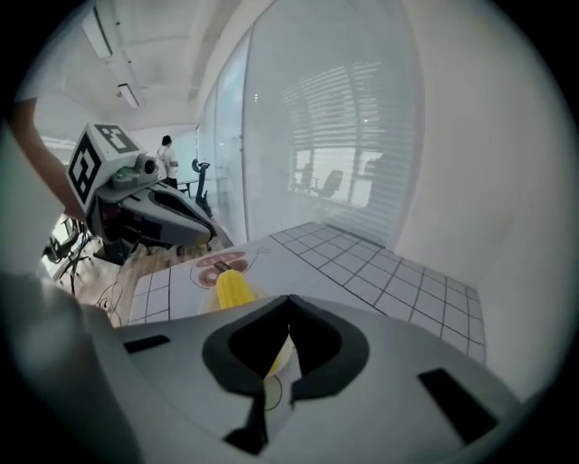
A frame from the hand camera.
How far off is pixel (223, 198) from whoever took this picture?
A. 795 millimetres
B. 1585 millimetres
-> B
Depth of pixel (314, 287) from the viewer?
A. 144 millimetres
B. 242 millimetres
-> B
Give me the depth of pixel (388, 304).
A. 110 millimetres
B. 62 millimetres
C. 193 millimetres
D. 340 millimetres
-> C
how far apart pixel (186, 313) and pixel (388, 304)
A. 557 millimetres
B. 348 millimetres
-> B
